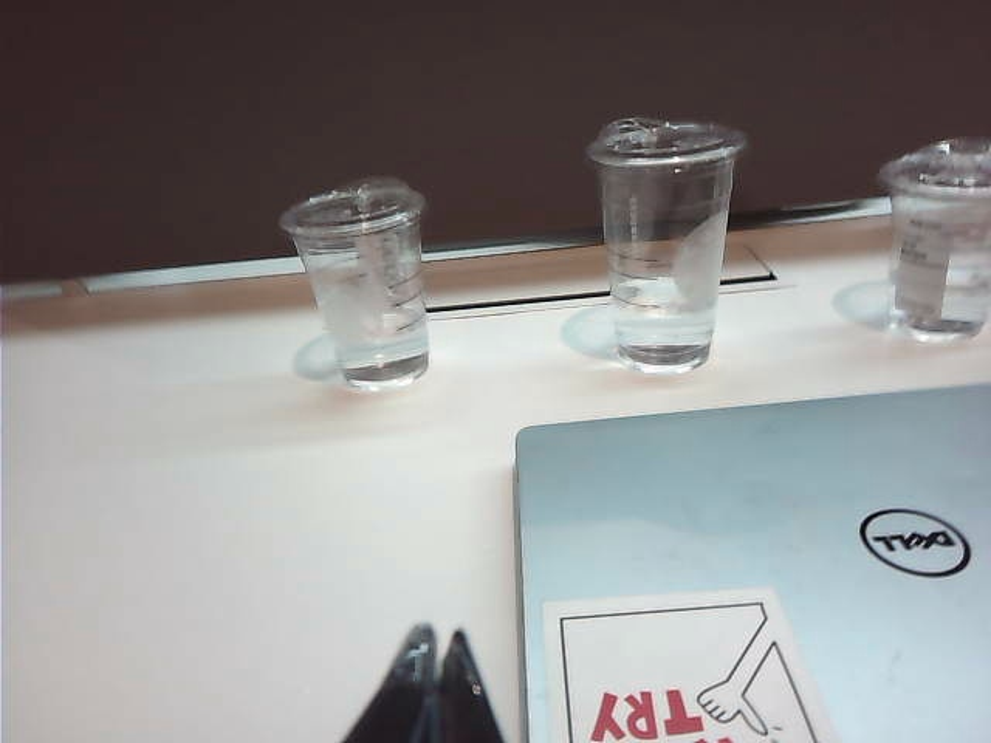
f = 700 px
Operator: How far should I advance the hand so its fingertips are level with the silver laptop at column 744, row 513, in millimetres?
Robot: 182 millimetres
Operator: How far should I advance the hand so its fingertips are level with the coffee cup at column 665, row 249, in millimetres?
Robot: 349 millimetres
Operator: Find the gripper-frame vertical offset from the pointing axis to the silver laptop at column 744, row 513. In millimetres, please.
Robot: 128 millimetres down
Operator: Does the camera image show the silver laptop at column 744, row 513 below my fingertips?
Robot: no
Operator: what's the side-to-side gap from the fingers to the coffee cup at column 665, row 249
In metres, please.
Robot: 0.10 metres right
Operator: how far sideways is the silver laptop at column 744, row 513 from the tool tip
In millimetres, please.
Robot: 113 millimetres right
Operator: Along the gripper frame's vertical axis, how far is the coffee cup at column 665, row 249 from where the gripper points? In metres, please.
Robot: 0.06 metres down
